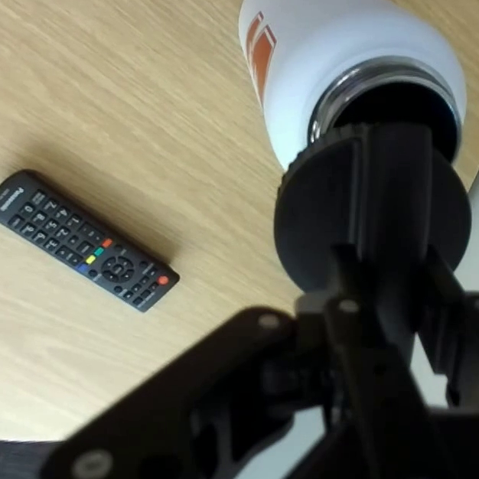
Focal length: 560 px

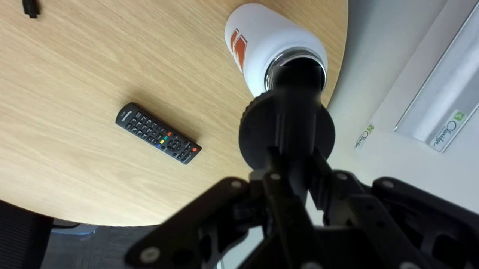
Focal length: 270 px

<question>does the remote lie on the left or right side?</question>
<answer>left</answer>
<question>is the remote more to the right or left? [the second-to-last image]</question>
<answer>left</answer>
